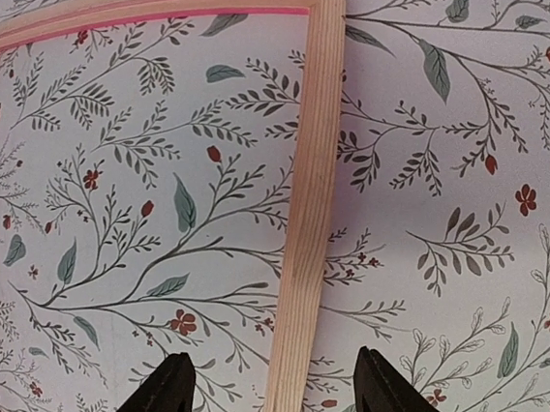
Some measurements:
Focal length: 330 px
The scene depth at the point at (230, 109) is 17.7 centimetres.
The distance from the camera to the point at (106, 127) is 18.8 centimetres.
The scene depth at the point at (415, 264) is 15.9 centimetres.
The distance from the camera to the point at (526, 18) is 15.4 centimetres.
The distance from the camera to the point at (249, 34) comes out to 17.8 centimetres.
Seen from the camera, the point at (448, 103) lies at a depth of 16.1 centimetres.
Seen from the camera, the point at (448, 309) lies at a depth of 15.5 centimetres.
